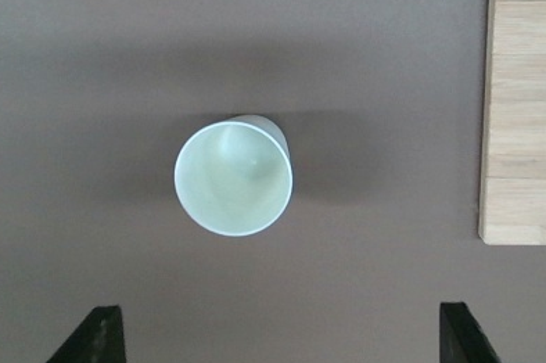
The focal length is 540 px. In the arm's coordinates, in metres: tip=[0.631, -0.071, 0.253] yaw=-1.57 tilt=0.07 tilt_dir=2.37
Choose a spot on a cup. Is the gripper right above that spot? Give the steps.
Cup: pixel (232, 166)
Where the gripper would land: (315, 139)
Gap right in the picture ≈ -0.065 m
Gap up in the picture ≈ -0.021 m
Picture right, in the arm's axes = (cos(yaw), sin(yaw)) = (cos(-1.57), sin(-1.57)) = (0.001, -1.000)
Picture up, in the arm's axes = (-sin(yaw), cos(yaw)) = (1.000, 0.001)
Move = gap right × picture right + gap up × picture up = -0.065 × (0.001, -1.000) + (-0.021) × (1.000, 0.001) = (-0.021, 0.065) m
New position = tip + move = (0.631, -0.071) + (-0.021, 0.065) = (0.610, -0.006) m
Distance to move = √((-0.021)² + 0.065²) = 0.068 m
Lined up (within 0.02 m)? 0.068 ≥ 0.02, so no
